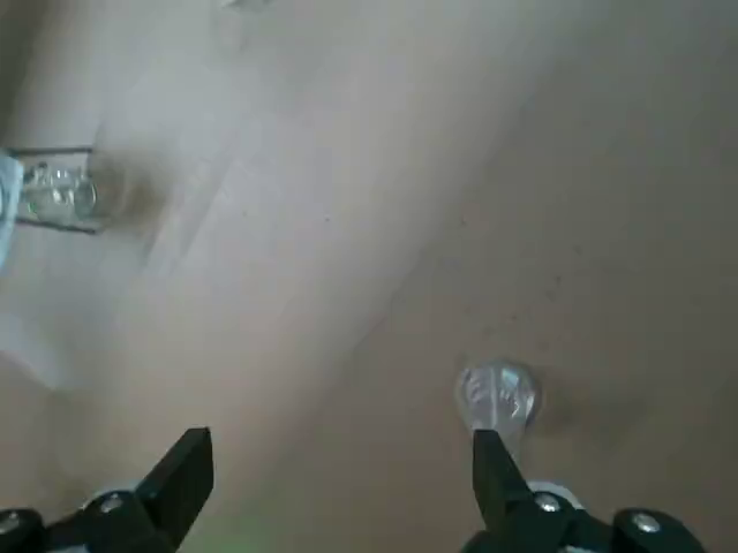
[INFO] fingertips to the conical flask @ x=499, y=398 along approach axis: 34.1 centimetres
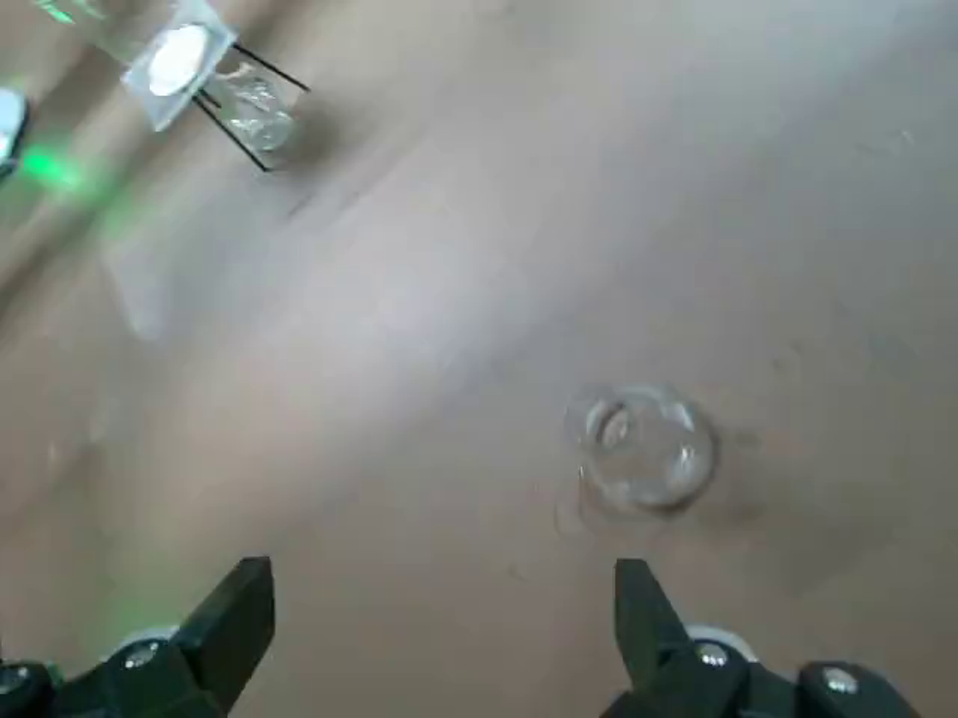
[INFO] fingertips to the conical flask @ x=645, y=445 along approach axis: 27.6 centimetres
